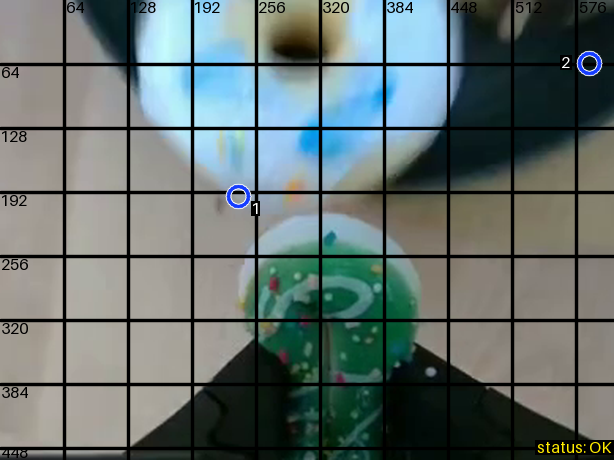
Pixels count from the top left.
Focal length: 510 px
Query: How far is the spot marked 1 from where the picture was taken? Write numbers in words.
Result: Thirteen centimetres.
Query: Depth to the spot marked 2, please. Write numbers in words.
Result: Fourteen centimetres.
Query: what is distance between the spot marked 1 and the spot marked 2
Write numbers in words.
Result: Ten centimetres.
